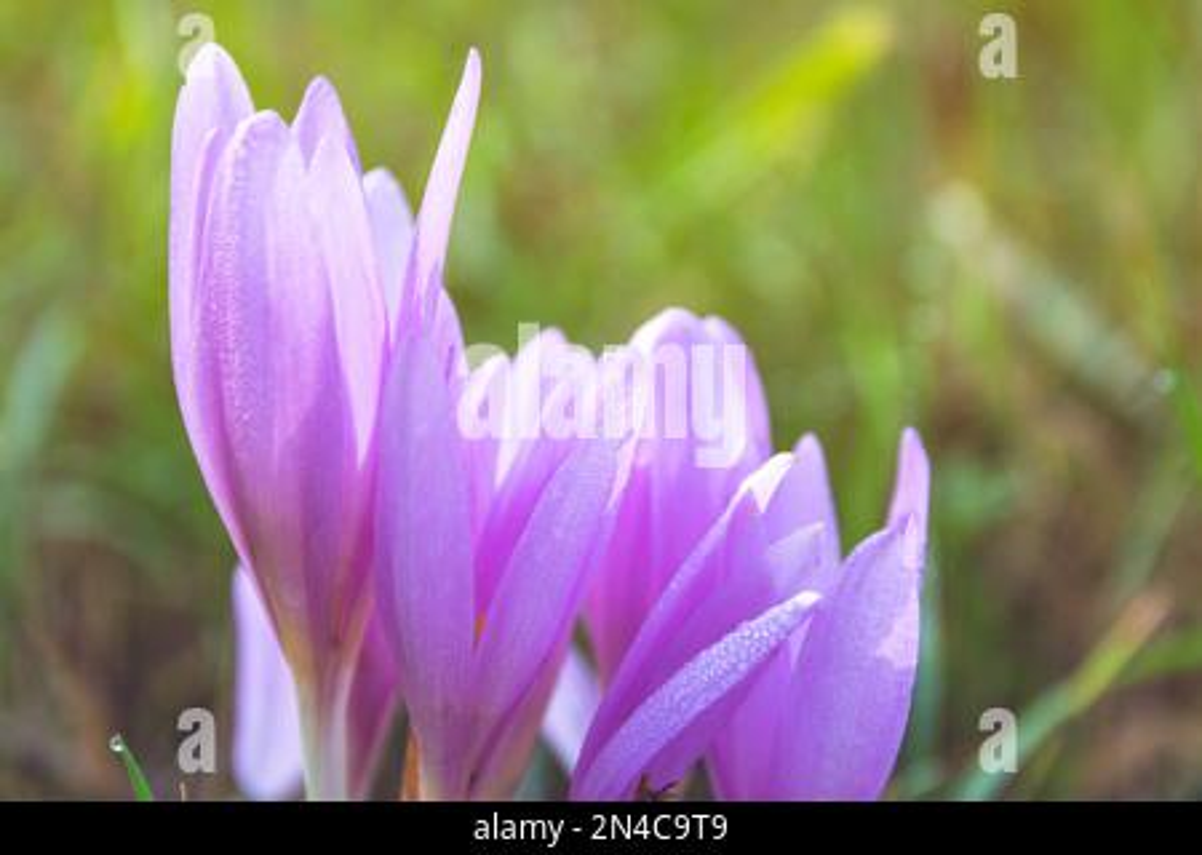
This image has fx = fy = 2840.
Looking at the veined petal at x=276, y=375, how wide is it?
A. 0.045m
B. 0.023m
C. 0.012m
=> C
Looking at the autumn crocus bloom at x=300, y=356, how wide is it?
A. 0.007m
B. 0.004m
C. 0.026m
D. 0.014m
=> C
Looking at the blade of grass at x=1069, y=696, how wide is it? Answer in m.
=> 0.005m.
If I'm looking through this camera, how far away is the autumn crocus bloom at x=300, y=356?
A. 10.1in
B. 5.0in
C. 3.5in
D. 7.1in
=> A
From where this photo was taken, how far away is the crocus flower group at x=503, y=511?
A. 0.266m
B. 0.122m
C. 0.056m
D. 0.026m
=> A
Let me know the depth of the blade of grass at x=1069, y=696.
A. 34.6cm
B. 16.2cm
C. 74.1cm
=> A
